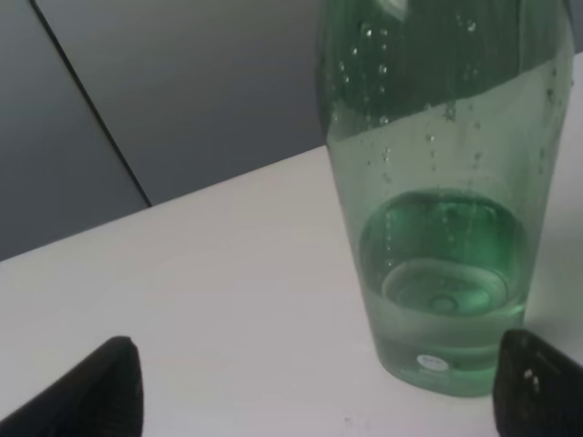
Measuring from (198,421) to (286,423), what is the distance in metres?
0.041

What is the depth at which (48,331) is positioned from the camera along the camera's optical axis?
1.006ft

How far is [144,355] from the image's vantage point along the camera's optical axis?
0.928 ft

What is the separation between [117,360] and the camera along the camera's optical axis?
0.107 meters

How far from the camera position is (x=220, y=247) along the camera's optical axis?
1.066ft

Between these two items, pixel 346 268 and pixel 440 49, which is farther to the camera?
pixel 346 268

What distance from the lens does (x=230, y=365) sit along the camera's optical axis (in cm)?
26.9

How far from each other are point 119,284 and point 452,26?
254mm

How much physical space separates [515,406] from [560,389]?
0.062ft

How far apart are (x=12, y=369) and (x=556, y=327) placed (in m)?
0.271

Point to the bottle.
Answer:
(437, 228)

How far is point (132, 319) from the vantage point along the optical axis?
11.83 inches

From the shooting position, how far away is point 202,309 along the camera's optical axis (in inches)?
11.64

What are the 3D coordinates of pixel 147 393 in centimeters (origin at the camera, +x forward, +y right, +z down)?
(26.8, -7.2, 8.3)

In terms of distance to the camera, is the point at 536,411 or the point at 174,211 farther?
the point at 174,211

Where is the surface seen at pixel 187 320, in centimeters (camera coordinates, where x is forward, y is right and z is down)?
(29.2, -5.8, 5.2)

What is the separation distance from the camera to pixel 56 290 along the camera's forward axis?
32.7 cm

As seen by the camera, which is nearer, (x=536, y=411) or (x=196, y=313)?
(x=536, y=411)
